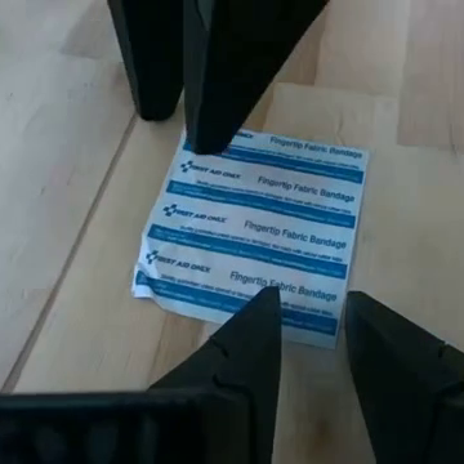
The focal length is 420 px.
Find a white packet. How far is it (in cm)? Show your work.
Pixel: (253, 239)
Endpoints: (151, 210), (354, 250)
Apparent size = √((354 − 151)² + (250 − 210)²) = 207 px
Real size ≈ 6.2 cm
Distance from the camera = focal length × real size / apparent size = 420 × 6.2 / 207 = 12.6 cm
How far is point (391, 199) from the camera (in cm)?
12.6
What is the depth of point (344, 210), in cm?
12.5
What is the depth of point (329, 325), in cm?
11.1
